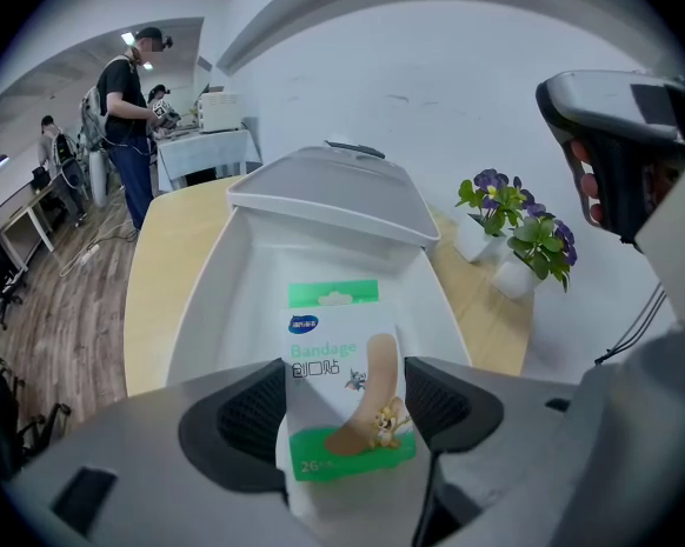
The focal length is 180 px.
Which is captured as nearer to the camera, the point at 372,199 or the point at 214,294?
the point at 214,294

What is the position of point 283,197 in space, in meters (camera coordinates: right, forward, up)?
(-0.048, 0.132, 0.062)

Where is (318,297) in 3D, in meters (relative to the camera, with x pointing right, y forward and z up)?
(-0.014, 0.102, -0.014)

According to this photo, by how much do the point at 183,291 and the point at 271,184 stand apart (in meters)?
0.142

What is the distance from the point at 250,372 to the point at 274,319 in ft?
0.245

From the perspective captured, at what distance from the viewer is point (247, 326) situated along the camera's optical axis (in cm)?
13.0

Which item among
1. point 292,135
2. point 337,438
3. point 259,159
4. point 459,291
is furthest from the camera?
point 259,159

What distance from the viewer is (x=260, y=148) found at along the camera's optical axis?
3.519 feet

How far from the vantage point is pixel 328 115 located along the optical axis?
0.556 m

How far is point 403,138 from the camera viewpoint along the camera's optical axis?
16.34 inches

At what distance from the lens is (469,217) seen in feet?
0.815

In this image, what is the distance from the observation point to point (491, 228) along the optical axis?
21.3cm

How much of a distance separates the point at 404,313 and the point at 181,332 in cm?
15.9

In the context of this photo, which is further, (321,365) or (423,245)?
(423,245)

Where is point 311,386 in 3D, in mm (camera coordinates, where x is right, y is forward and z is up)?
(-16, 80, -57)

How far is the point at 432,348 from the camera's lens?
0.112 meters

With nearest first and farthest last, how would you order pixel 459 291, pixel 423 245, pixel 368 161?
pixel 423 245 < pixel 459 291 < pixel 368 161

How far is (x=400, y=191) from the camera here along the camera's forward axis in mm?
198

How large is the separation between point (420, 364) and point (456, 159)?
1.585 ft

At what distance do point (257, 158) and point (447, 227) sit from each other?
133.7cm

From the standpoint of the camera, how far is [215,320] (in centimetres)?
10.9

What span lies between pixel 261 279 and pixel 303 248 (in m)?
0.052

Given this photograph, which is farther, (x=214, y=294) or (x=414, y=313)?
(x=414, y=313)
